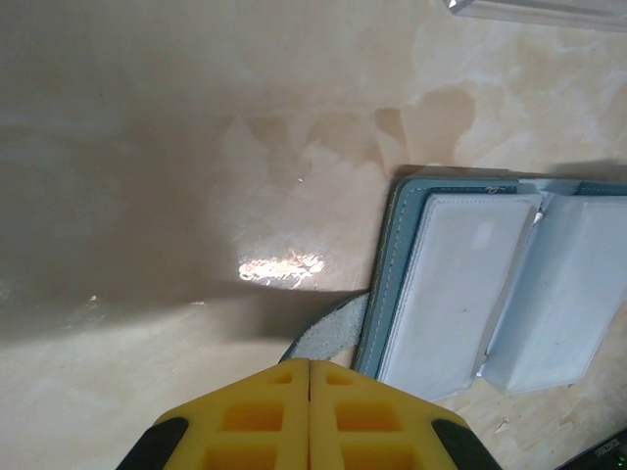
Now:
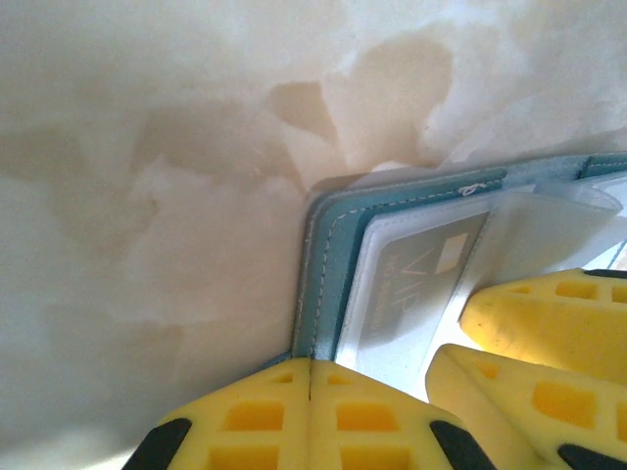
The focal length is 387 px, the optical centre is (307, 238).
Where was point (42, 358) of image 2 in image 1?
[237, 249]
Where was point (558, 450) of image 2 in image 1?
moved
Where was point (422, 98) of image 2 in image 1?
[456, 125]
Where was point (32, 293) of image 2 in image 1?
[245, 205]
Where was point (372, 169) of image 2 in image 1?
[427, 165]
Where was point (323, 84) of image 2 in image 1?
[401, 110]
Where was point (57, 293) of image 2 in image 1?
[255, 208]
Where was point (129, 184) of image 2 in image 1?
[302, 151]
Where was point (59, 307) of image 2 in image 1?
[253, 218]
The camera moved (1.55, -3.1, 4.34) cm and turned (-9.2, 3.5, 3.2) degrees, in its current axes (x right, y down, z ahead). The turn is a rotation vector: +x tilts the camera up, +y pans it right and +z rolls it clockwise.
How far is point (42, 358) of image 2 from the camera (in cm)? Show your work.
In image 1: (237, 249)
Lens distortion: small
Corrected for the turn = (237, 249) rotated by (9.2, -3.5, -3.2) degrees = (211, 191)
Parallax in x = 211 − 42 = 169 px
Pixels from centre = 211 − 307 = -96 px
Depth = (focal length × move right − pixels from centre × move ahead) / parallax = (387 × 1.55 − (-96) × 4.34) / 169 = (599.85 − (-416.64)) / 169 = 1016.49 / 169 = 6.0 cm
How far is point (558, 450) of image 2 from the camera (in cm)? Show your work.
In image 1: it moved, so can't triangulate
Depth by eye ≈ 6.1 cm
